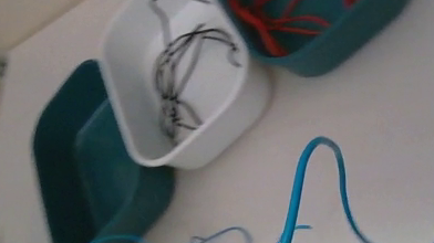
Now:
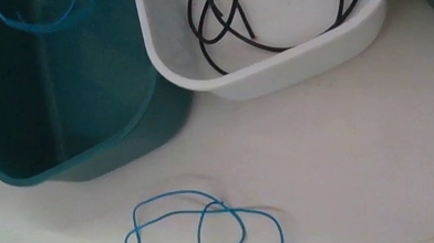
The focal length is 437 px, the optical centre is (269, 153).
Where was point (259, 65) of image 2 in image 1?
[190, 137]
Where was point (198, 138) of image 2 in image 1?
[183, 202]
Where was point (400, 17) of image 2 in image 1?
[281, 84]
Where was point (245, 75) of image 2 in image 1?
[183, 146]
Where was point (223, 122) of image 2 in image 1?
[195, 186]
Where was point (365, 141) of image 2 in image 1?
[278, 168]
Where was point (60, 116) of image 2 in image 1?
[100, 217]
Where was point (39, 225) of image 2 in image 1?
out of view
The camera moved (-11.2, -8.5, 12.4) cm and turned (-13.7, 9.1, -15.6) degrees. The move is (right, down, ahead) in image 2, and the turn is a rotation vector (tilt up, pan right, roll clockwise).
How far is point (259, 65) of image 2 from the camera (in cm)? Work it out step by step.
Match in image 1: (190, 137)
Lens distortion: small
Corrected for the turn = (190, 137) rotated by (13.7, -9.1, 15.6) degrees = (134, -6)
Disparity in x = 134 - 259 = -125 px
Pixels from centre = 134 - 269 = -135 px
Depth = (focal length × move right - pixels from centre × move ahead) / disparity = (437 × (-11.2) - (-135) × 12.4) / (-125) = (-4894.4 - (-1674)) / (-125) = -3220.4 / (-125) = 25.8 cm
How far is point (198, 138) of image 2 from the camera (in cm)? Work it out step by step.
Match in image 1: (183, 202)
Lens distortion: small
Corrected for the turn = (183, 202) rotated by (13.7, -9.1, 15.6) degrees = (111, 62)
Disparity in x = 111 - 198 = -87 px
Pixels from centre = 111 - 269 = -158 px
Depth = (focal length × move right - pixels from centre × move ahead) / disparity = (437 × (-11.2) - (-158) × 12.4) / (-87) = (-4894.4 - (-1959.2)) / (-87) = -2935.2 / (-87) = 33.7 cm
